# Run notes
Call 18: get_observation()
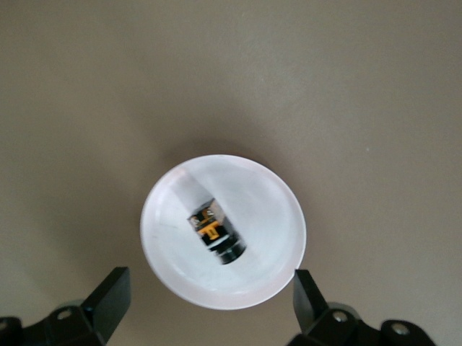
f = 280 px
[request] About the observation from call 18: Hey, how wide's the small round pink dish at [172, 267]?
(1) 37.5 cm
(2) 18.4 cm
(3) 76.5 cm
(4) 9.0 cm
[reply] (2)
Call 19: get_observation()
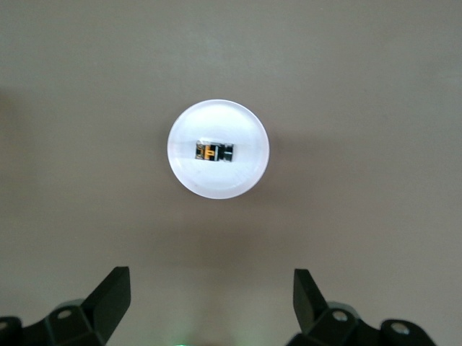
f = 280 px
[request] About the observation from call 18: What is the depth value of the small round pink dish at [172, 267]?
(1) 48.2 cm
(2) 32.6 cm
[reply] (2)
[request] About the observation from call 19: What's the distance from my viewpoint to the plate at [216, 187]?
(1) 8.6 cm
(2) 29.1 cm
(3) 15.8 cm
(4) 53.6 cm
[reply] (4)
